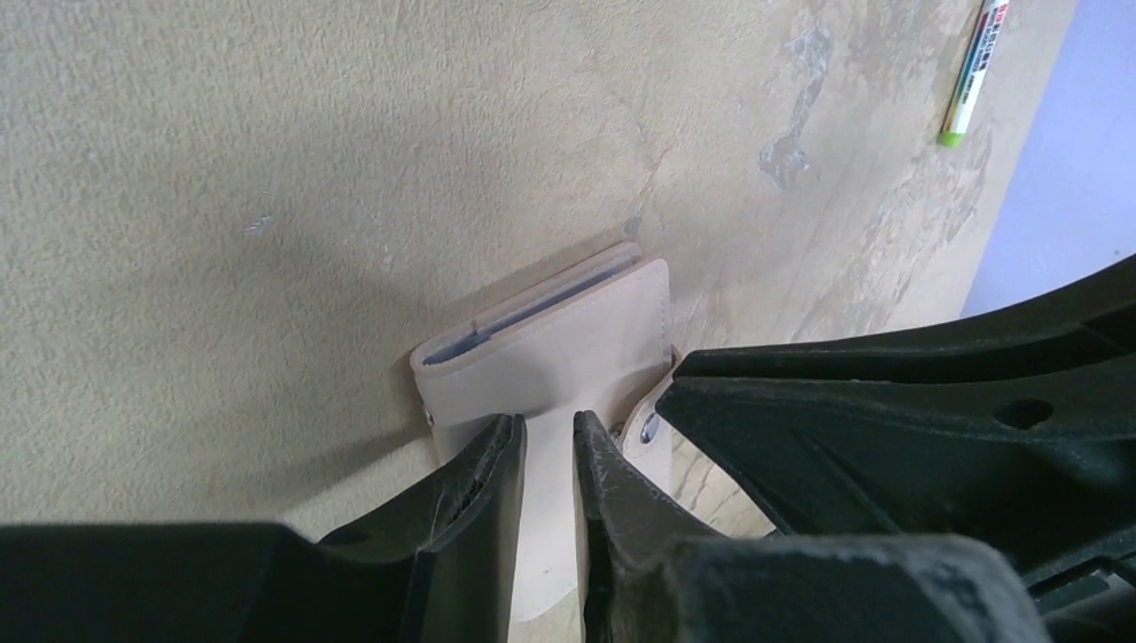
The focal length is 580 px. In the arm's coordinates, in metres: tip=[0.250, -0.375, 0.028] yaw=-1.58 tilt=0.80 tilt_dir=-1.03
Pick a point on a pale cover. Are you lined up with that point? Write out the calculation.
Pale cover: at (549, 342)
Spot straight below the gripper: (530, 412)
Gap right in the picture ≈ 0.007 m
Gap up in the picture ≈ 0.019 m
Picture right, in the arm's axes = (cos(yaw), sin(yaw)) = (cos(-1.58), sin(-1.58)) = (-0.009, -1.000)
Picture up, in the arm's axes = (-sin(yaw), cos(yaw)) = (1.000, -0.009)
Move = gap right × picture right + gap up × picture up = 0.007 × (-0.009, -1.000) + 0.019 × (1.000, -0.009) = (0.019, -0.007) m
New position = tip + move = (0.250, -0.375) + (0.019, -0.007) = (0.269, -0.382) m
Distance to move = √(0.019² + (-0.007)²) = 0.02025 m
Lined up (within 0.02 m)? 0.02025 ≥ 0.02, so no
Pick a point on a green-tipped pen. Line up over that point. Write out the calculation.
Green-tipped pen: at (971, 74)
Spot straight below the gripper: (530, 412)
Gap right in the picture ≈ 0.290 m
Gap up in the picture ≈ 0.079 m
Picture right, in the arm's axes = (cos(yaw), sin(yaw)) = (cos(-1.58), sin(-1.58)) = (-0.009, -1.000)
Picture up, in the arm's axes = (-sin(yaw), cos(yaw)) = (1.000, -0.009)
Move = gap right × picture right + gap up × picture up = 0.290 × (-0.009, -1.000) + 0.079 × (1.000, -0.009) = (0.076, -0.291) m
New position = tip + move = (0.250, -0.375) + (0.076, -0.291) = (0.326, -0.666) m
Distance to move = √(0.076² + (-0.291)²) = 0.301 m
Lined up before moving (within 0.02 m)? 0.301 ≥ 0.02, so no
